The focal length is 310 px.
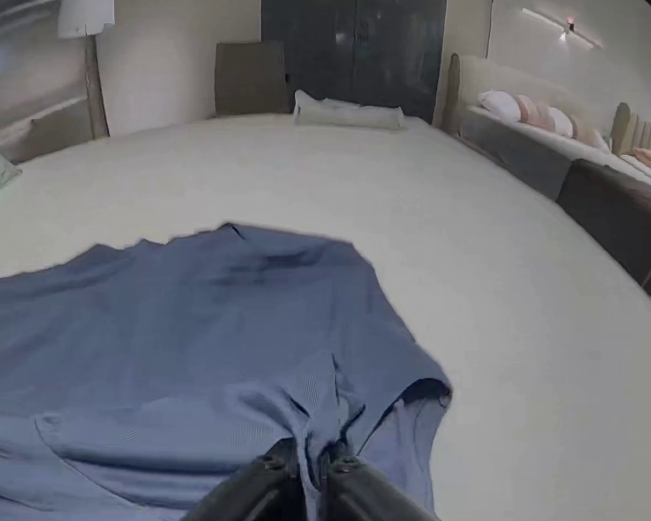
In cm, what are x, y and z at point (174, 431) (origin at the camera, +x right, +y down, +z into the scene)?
(-7.3, 8.0, 12.4)

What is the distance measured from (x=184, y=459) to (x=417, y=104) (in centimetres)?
294.3

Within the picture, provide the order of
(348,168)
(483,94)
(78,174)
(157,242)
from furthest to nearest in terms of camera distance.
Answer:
1. (483,94)
2. (78,174)
3. (348,168)
4. (157,242)

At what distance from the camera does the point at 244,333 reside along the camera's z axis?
0.663ft

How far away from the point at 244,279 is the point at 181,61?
2573mm

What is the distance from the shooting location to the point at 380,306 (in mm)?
229

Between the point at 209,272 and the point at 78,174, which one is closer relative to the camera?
the point at 209,272

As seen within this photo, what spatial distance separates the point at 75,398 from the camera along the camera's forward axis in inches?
5.76

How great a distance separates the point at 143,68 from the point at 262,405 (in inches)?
109.34

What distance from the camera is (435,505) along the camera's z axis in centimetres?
11.5

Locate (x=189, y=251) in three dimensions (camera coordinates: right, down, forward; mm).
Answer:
(-123, -11, 267)

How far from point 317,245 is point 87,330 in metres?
0.205

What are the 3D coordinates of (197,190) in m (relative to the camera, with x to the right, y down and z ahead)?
(-0.183, -0.106, 0.428)

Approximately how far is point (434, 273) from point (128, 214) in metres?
0.384

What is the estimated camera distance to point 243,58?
57.08 inches

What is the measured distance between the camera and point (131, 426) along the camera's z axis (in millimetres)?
123

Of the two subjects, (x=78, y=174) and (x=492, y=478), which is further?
(x=78, y=174)

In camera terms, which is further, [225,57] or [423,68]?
[423,68]

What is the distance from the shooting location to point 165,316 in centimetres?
21.1

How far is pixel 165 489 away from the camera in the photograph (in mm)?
104

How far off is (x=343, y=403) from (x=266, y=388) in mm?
40

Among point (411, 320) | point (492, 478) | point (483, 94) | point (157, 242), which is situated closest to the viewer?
point (492, 478)

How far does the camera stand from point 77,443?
4.24 inches
